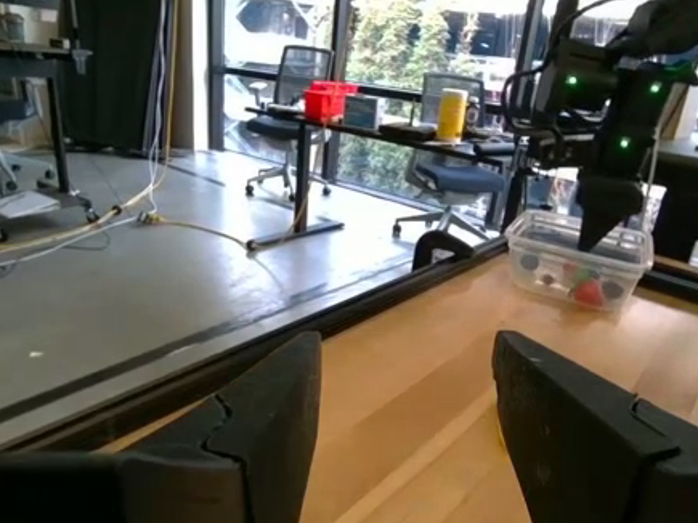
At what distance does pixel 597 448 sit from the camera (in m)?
0.066

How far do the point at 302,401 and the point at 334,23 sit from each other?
4138mm

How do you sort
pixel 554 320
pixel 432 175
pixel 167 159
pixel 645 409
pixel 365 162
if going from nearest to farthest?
pixel 645 409 → pixel 554 320 → pixel 432 175 → pixel 365 162 → pixel 167 159

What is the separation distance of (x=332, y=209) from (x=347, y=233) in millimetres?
518

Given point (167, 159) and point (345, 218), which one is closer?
point (345, 218)

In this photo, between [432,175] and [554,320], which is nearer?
[554,320]

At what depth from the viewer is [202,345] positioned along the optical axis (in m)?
2.031

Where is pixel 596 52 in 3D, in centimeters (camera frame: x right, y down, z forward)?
(25.5, -21.6, 52.8)

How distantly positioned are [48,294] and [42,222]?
102.0cm

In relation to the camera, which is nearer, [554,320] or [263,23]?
[554,320]

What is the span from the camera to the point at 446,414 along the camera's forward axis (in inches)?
15.75

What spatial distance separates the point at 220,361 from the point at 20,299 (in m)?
2.226

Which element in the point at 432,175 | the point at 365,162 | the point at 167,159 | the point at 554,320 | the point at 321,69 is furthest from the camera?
the point at 167,159

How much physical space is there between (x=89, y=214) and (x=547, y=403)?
3530 mm

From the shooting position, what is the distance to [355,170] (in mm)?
4291

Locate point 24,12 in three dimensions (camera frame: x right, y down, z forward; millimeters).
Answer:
(-1781, -1372, 2894)

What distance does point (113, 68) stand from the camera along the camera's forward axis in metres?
4.475

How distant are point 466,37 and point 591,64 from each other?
3218mm

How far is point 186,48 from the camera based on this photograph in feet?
15.208

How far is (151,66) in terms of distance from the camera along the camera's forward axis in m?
4.400

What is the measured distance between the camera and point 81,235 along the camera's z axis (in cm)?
297.0

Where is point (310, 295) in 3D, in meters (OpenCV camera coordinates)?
(-0.187, 0.170, 2.553)

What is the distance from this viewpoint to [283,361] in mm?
89
